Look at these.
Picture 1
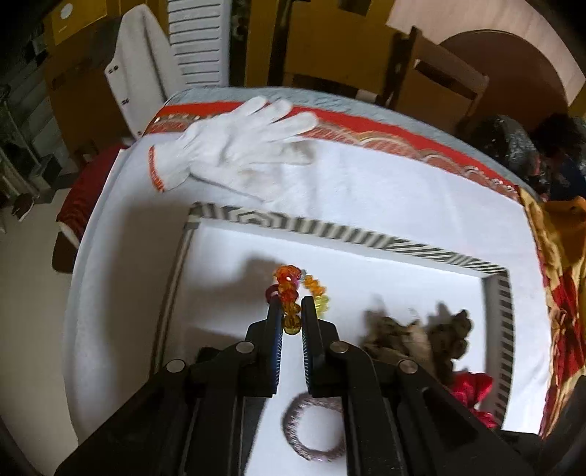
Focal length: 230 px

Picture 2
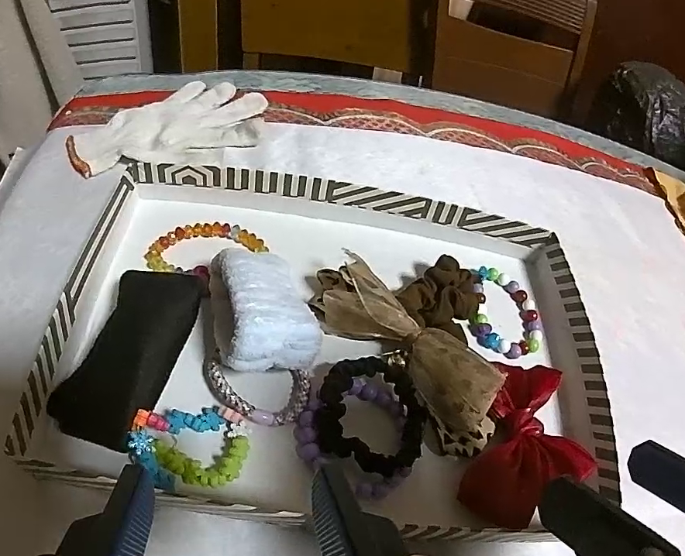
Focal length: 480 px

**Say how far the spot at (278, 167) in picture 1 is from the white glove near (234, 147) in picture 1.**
5 cm

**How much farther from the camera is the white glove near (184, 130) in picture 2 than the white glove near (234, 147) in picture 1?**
20 cm

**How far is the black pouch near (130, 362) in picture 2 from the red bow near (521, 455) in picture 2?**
22 cm

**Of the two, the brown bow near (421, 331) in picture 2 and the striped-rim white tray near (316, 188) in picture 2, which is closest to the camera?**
the brown bow

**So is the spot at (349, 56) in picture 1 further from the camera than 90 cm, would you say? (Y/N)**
N

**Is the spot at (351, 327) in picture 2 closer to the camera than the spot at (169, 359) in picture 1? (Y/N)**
N

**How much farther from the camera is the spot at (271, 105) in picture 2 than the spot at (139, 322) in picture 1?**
34 cm

